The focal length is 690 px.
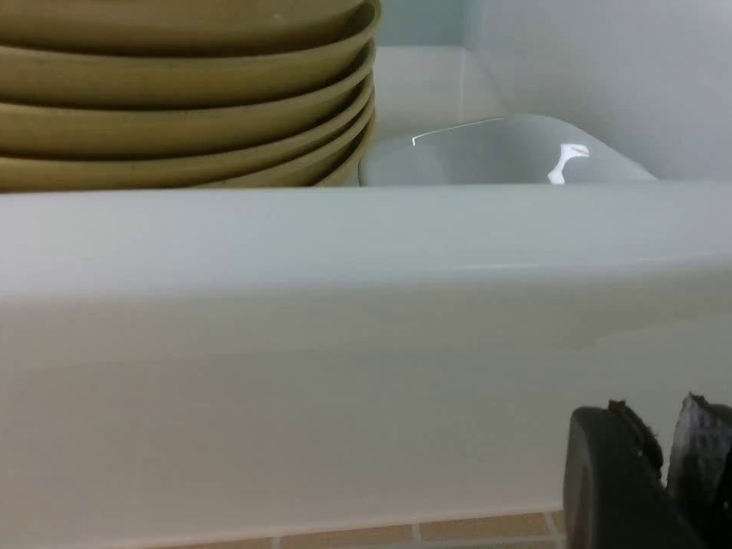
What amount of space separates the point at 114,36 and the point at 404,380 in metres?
0.12

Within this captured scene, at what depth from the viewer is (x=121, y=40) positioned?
7.15 inches

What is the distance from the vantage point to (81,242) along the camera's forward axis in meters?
0.14

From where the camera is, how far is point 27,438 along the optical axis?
6.79 inches

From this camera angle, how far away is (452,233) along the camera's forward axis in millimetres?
150

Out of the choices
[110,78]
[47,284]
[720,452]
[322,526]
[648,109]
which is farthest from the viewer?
[648,109]

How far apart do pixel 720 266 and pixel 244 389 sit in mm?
114

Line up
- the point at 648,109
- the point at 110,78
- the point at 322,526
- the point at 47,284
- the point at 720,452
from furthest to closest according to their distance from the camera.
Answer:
the point at 648,109 > the point at 322,526 > the point at 110,78 > the point at 47,284 > the point at 720,452

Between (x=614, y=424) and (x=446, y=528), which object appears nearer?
(x=614, y=424)

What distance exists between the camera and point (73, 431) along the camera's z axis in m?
0.17

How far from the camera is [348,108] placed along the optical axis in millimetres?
249

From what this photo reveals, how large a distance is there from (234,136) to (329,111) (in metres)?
0.05

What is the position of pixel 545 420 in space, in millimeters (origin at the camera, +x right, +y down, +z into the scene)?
(53, 44, 203)

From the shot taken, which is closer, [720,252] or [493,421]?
[720,252]

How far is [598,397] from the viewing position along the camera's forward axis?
0.641ft

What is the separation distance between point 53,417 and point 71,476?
31mm

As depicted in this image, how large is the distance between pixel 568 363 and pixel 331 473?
8.2 cm

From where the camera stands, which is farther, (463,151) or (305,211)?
(463,151)

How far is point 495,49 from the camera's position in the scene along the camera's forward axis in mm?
542

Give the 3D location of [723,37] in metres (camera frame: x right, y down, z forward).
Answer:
(0.142, -0.094, 0.270)

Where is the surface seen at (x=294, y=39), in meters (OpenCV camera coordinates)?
(-0.021, -0.071, 0.209)

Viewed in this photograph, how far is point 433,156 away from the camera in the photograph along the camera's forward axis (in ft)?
1.05

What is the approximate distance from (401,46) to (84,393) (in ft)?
1.64
